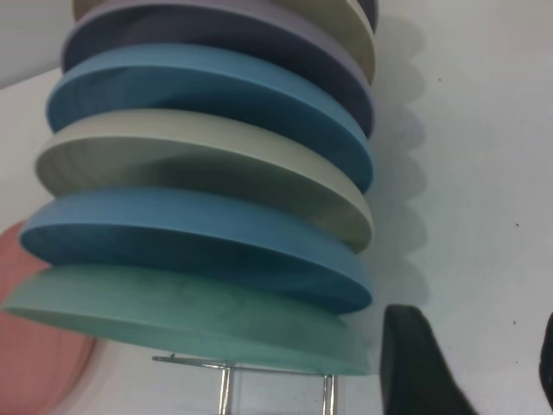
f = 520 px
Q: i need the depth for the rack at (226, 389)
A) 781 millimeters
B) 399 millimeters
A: B
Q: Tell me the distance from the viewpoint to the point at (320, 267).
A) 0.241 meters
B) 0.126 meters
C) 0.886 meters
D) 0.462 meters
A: A
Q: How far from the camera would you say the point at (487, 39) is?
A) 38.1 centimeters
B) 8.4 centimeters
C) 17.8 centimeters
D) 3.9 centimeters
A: A
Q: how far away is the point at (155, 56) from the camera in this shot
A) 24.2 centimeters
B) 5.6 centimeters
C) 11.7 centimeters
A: A
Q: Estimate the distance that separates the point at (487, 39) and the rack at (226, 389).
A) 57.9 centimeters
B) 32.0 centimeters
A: B
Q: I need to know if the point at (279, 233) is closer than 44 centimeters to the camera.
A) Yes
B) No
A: A
